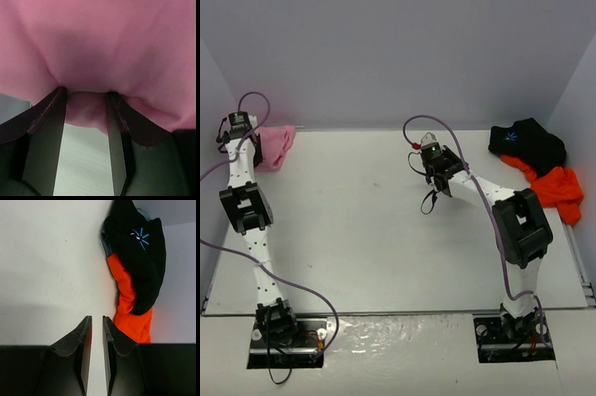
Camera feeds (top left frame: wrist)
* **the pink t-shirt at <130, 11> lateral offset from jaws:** 1 inch right
